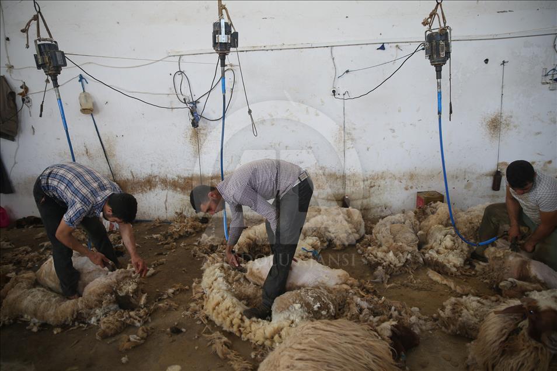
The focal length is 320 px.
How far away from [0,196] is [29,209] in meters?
0.56

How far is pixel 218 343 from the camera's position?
7.60 ft

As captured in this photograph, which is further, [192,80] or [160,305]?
[192,80]

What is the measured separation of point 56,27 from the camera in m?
4.68

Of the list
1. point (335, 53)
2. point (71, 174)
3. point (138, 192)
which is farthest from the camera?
point (138, 192)

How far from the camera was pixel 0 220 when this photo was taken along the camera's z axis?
17.4ft

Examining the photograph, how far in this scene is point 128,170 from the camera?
16.4ft

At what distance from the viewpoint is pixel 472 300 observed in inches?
101

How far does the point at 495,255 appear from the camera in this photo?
120 inches

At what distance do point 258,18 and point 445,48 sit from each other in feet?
8.10

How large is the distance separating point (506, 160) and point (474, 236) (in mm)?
1562

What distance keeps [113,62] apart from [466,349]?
5.35m

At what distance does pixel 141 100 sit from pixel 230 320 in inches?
142

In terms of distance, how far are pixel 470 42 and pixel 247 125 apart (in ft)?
10.4

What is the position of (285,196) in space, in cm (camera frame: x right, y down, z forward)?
(6, 10, 271)

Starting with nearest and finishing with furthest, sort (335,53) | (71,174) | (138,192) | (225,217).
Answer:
(71,174) < (225,217) < (335,53) < (138,192)

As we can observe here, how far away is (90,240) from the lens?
3361 millimetres

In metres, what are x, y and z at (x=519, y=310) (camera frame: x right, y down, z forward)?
(1.43, 0.74, 1.89)

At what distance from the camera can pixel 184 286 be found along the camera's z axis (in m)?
3.21

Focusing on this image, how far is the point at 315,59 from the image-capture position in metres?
4.34

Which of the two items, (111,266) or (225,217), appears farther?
(225,217)

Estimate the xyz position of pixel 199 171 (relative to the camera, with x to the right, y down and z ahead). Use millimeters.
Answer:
(-1206, -211, 4871)

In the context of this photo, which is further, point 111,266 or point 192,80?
point 192,80
